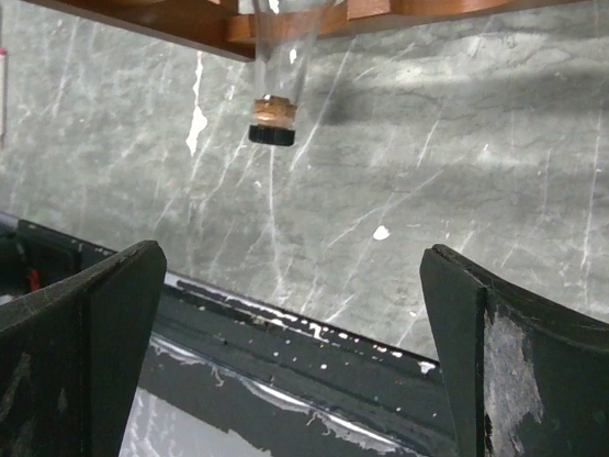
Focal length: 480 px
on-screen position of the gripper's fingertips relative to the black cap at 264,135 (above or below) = below
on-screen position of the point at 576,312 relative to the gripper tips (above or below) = below
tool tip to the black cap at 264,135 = 0.146 m
